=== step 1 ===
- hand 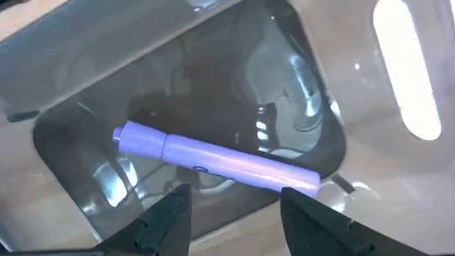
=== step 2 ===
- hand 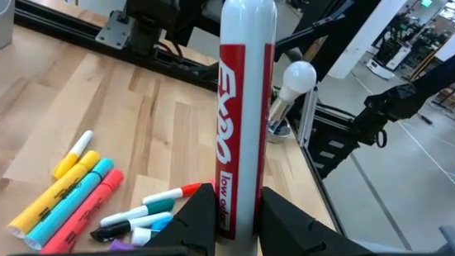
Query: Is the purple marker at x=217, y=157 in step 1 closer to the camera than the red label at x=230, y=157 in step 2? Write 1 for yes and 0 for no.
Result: 0
